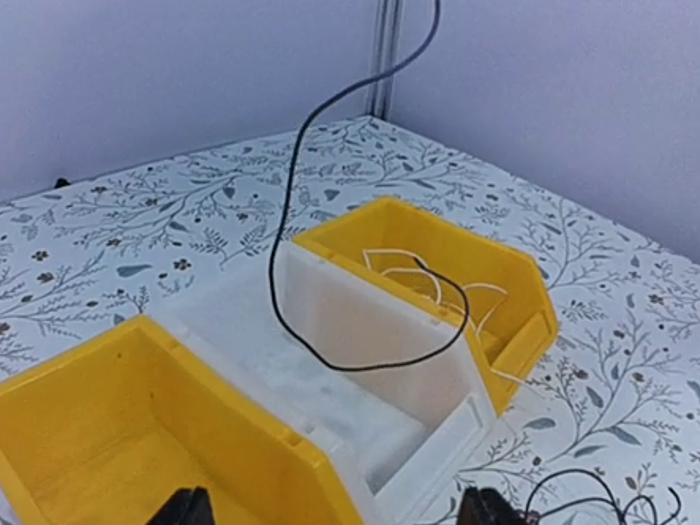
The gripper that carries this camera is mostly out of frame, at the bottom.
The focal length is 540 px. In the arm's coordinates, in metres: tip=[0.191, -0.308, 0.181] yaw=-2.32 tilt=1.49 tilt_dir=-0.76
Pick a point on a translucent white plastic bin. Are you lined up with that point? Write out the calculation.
Translucent white plastic bin: at (397, 430)
Spot straight below the gripper: below the image
Error right in the image ≈ 0.060 m
Error up in the image ≈ 0.170 m
Image right, in the arm's axes = (cos(yaw), sin(yaw)) = (cos(-2.32), sin(-2.32)) = (-0.681, -0.732)
Image up, in the arm's axes = (-sin(yaw), cos(yaw)) = (0.732, -0.681)
Move = error right · image right + error up · image up = 0.060 · (-0.681, -0.732) + 0.170 · (0.732, -0.681) = (0.084, -0.160) m
Goal = tip + move = (0.191, -0.308) + (0.084, -0.160) = (0.275, -0.468) m
Distance to move = √(0.084² + (-0.160)²) = 0.181 m
Lined up (within 0.02 m)? 0.181 ≥ 0.02, so no
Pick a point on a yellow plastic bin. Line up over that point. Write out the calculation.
Yellow plastic bin: at (89, 438)
Spot straight below the gripper: below the image
Error right in the image ≈ -0.124 m
Error up in the image ≈ 0.125 m
Image right, in the arm's axes = (cos(yaw), sin(yaw)) = (cos(-2.32), sin(-2.32)) = (-0.681, -0.732)
Image up, in the arm's axes = (-sin(yaw), cos(yaw)) = (0.732, -0.681)
Move = error right · image right + error up · image up = -0.124 · (-0.681, -0.732) + 0.125 · (0.732, -0.681) = (0.176, 0.006) m
Goal = tip + move = (0.191, -0.308) + (0.176, 0.006) = (0.367, -0.302) m
Distance to move = √(0.176² + 0.006²) = 0.176 m
Lined up to begin with (within 0.02 m)? 0.176 ≥ 0.02, so no
